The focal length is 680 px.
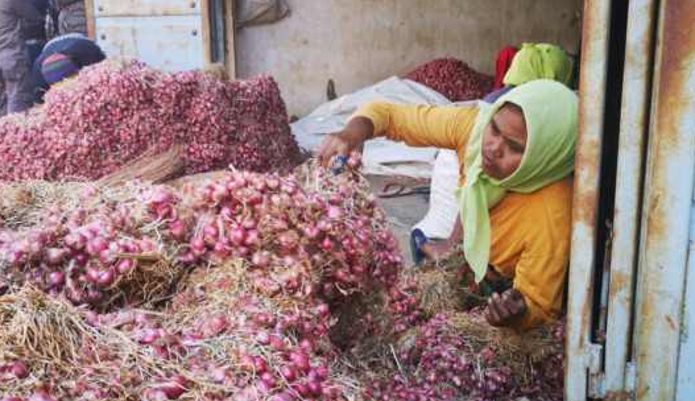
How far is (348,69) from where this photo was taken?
318 inches

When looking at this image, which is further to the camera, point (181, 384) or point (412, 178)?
point (412, 178)

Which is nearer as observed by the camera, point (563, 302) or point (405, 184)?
point (563, 302)

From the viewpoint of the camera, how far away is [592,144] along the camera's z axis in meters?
1.70

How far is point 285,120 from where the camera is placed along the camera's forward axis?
482cm

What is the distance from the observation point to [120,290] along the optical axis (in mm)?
1569

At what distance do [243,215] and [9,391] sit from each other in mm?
722

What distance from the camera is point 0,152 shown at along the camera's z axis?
355cm

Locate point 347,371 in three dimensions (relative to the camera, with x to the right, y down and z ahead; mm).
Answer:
(0, 422, 1677)

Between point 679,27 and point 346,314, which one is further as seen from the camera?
point 346,314

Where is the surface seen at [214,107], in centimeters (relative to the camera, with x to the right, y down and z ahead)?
(-79, -55, 402)

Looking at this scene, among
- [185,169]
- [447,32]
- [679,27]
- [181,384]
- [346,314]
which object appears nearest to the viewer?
[181,384]

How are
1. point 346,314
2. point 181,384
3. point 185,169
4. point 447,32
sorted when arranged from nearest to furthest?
point 181,384 < point 346,314 < point 185,169 < point 447,32

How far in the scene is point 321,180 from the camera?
1883 mm

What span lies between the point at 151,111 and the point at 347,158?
6.34ft

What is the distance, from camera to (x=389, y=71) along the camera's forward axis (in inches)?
321

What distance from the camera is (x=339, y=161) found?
206cm

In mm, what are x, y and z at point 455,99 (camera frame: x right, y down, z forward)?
(1121, -1048, 7137)

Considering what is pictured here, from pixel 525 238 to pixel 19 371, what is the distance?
1.74m

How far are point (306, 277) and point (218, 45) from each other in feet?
17.7

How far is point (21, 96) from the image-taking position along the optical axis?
6568mm

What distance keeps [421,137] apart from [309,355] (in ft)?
5.04

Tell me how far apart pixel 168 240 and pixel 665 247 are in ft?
3.89
